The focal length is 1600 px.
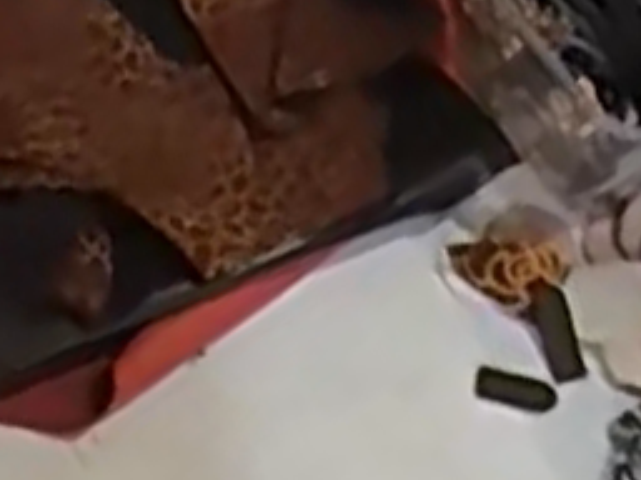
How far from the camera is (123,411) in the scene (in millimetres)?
533

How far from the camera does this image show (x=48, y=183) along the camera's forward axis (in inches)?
21.63

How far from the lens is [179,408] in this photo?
54.0cm

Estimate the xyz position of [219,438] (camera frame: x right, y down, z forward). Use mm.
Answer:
(-34, 67, 536)

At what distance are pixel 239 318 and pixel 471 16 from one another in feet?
0.495

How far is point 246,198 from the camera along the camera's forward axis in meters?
0.566

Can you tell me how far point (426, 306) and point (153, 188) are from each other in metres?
0.107

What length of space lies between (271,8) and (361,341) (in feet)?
0.449

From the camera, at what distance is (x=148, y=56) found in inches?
23.76

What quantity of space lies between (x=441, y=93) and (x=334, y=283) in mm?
79

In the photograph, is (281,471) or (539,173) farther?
(539,173)

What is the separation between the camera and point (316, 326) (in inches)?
22.50

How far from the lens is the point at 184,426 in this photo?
21.08 inches

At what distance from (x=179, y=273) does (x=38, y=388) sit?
0.062 meters

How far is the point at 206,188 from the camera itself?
565 millimetres

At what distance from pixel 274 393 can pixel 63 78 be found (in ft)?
0.465

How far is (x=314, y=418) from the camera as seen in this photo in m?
0.550

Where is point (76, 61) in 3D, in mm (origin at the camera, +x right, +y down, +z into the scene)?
(-91, -67, 593)

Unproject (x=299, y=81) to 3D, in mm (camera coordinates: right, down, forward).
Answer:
(-8, -58, 591)
